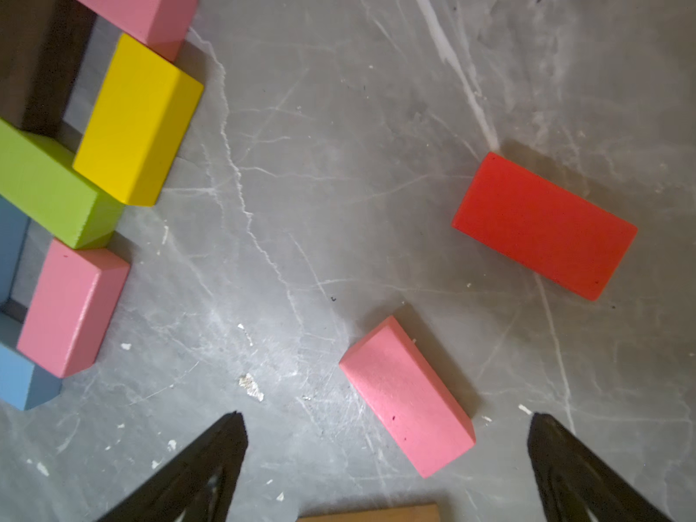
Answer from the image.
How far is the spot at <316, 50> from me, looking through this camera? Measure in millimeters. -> Around 134 mm.
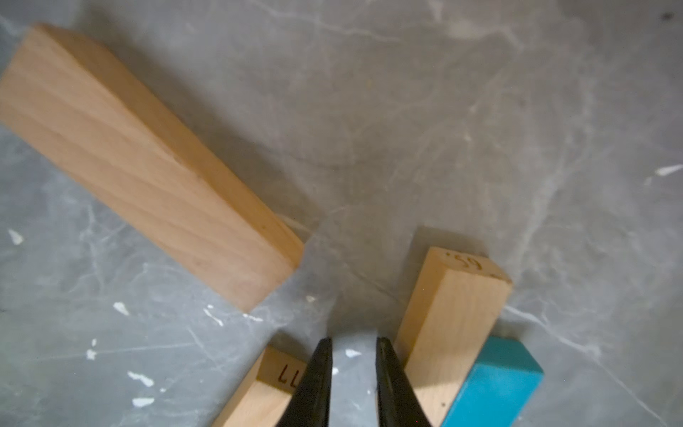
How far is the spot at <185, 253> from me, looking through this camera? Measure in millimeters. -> Around 68 mm.
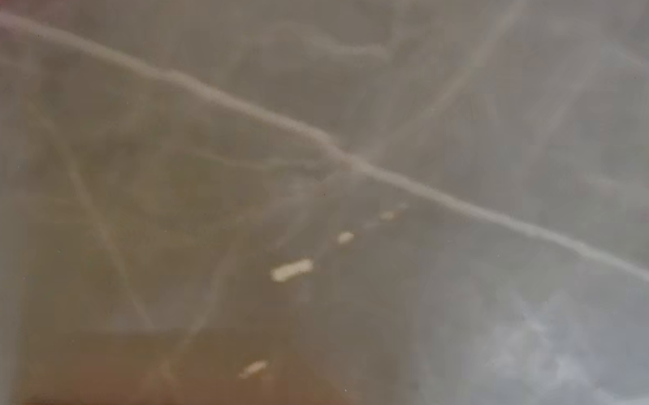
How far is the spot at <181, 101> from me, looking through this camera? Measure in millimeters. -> Around 79 mm.
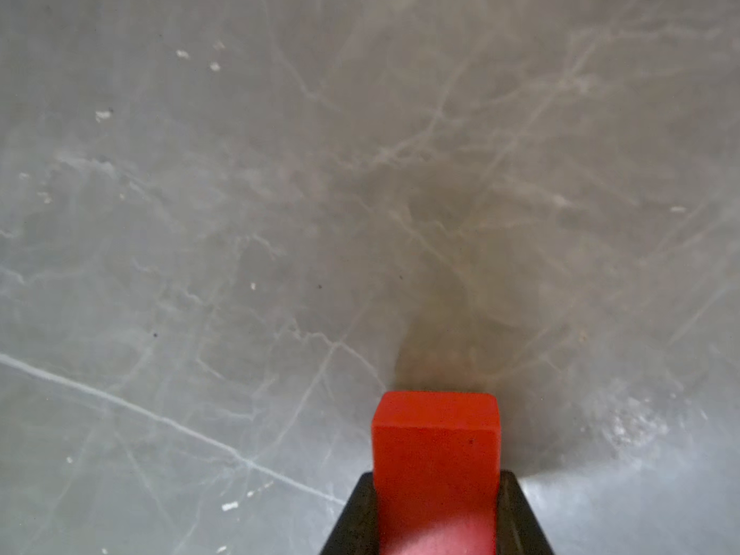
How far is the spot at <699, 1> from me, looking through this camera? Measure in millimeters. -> Around 67 mm.
